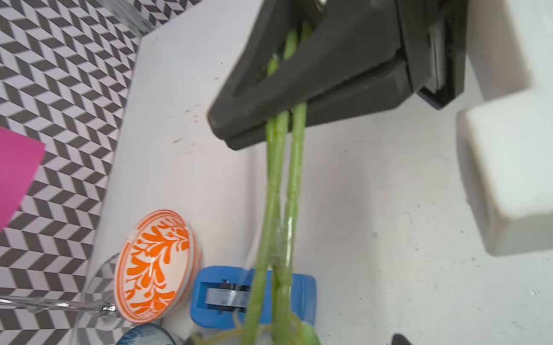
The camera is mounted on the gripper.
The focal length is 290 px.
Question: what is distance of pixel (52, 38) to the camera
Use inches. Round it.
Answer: 21

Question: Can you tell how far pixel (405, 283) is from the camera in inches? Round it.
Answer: 10

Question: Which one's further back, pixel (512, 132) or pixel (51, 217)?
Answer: pixel (51, 217)

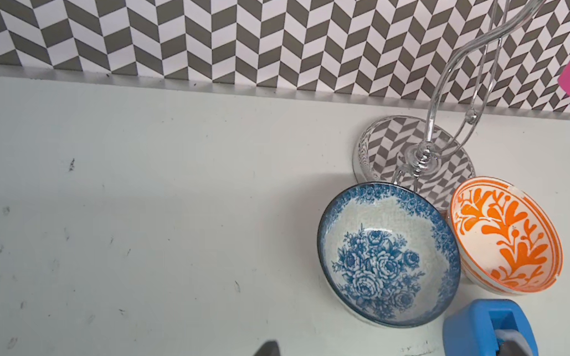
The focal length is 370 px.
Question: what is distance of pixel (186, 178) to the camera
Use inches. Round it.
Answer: 15

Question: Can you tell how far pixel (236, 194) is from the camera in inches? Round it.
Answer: 15

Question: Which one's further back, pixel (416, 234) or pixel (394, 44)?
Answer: pixel (394, 44)

